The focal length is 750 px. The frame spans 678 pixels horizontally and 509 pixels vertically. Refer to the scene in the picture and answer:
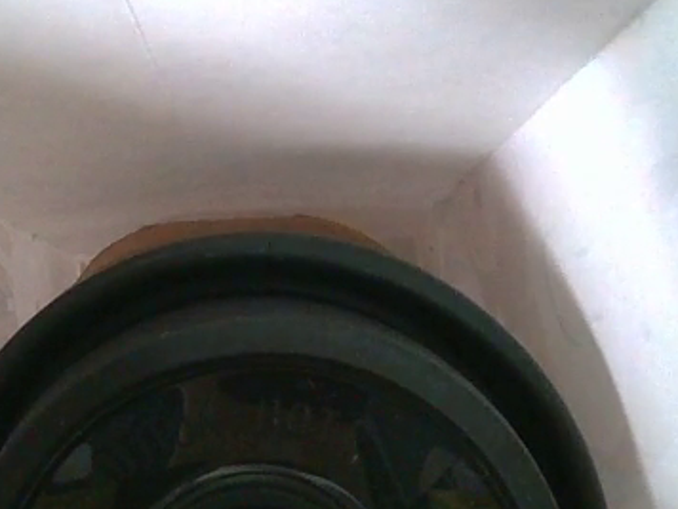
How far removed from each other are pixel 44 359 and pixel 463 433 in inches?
1.94

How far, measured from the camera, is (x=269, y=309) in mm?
78

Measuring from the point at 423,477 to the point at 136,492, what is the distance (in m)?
0.030

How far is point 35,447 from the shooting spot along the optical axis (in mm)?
73

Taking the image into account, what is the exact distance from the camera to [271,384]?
0.248 ft

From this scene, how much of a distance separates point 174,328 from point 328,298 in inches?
0.80

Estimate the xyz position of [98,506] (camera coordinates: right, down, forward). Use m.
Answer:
(-0.025, 0.026, 0.074)

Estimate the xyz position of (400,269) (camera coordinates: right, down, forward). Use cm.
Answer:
(0.7, 0.2, 8.8)

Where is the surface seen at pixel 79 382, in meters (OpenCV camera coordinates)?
(-0.026, 0.013, 0.073)

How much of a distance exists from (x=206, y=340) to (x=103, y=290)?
18mm

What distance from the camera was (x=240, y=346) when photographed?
0.245 ft

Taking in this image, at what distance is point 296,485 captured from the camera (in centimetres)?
7.5

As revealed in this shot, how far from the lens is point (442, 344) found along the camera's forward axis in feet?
0.301

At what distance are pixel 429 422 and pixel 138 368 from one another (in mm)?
30

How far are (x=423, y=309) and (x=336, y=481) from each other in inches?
0.92

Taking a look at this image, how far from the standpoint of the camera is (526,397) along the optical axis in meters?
0.092

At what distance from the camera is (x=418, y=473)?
7.8 centimetres

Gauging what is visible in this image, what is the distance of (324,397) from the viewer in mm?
76
